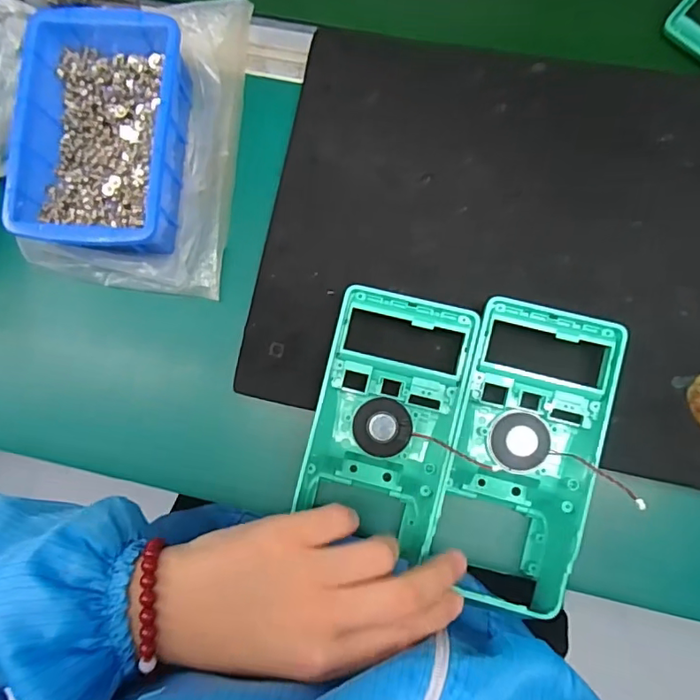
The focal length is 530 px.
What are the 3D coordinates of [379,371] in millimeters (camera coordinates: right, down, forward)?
(17, 13, 313)

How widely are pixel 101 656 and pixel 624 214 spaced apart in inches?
14.74

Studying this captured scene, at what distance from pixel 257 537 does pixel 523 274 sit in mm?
217

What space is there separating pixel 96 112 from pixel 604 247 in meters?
0.349

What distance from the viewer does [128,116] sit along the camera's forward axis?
0.373 m

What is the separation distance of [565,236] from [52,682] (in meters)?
0.354

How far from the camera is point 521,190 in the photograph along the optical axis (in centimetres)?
33.8

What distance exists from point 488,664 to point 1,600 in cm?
22.4

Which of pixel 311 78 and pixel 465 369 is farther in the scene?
pixel 311 78

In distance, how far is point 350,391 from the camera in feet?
1.044

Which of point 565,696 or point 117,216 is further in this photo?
point 117,216

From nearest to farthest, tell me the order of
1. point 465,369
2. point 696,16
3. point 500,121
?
point 465,369, point 500,121, point 696,16

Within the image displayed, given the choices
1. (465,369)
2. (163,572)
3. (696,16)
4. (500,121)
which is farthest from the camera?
(696,16)

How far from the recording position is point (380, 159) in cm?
34.7

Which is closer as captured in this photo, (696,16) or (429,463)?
(429,463)

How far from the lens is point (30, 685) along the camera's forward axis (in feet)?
0.685

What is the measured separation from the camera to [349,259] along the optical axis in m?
0.341

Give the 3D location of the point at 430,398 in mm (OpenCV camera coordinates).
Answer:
(47, 29, 310)

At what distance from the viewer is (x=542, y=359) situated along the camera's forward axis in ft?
1.014

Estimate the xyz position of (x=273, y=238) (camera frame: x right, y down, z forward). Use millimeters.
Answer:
(-50, -71, 343)

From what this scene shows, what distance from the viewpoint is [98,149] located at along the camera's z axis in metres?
0.373

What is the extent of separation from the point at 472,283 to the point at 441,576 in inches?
6.71

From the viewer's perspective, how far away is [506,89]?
344 millimetres
